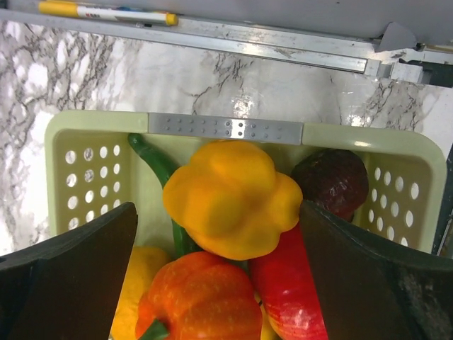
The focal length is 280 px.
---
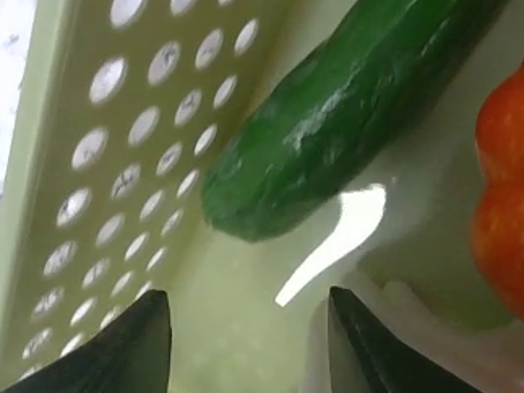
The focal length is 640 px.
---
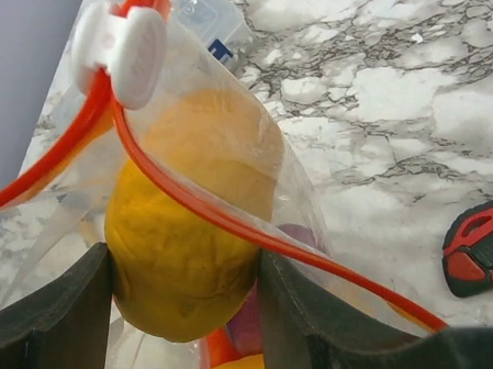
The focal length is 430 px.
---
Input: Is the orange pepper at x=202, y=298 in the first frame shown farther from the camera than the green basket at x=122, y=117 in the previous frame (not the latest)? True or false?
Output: True
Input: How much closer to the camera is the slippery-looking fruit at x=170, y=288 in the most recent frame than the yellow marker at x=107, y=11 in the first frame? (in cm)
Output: 13.3
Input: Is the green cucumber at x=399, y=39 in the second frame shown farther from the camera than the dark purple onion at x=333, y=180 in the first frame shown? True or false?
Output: False
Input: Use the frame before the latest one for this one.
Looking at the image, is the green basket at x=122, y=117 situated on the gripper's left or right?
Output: left
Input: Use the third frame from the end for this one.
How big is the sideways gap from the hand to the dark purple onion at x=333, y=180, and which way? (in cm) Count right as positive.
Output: +7.0
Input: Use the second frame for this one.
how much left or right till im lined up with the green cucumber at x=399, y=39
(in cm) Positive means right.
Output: +3.1
